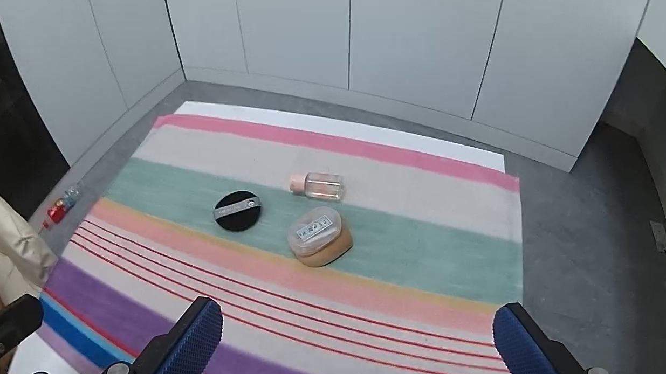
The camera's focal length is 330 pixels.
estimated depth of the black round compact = 35.8 cm
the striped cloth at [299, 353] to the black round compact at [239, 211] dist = 17.1 cm
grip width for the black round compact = 5.8 cm
